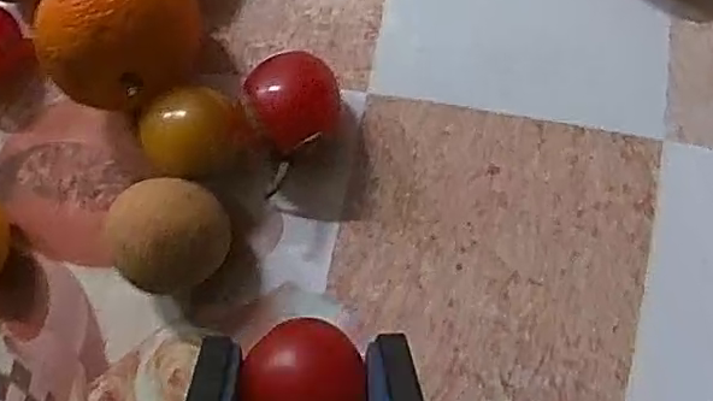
To fit around the brown fruit @ (166,230), the fingers should spread 2.4cm.
When the brown fruit @ (166,230) and the red tomato @ (300,383) are compared by camera distance, the farther is the brown fruit.
Measured in 3D, the distance from the red tomato @ (300,383) to the brown fruit @ (166,230) is 4.8cm.
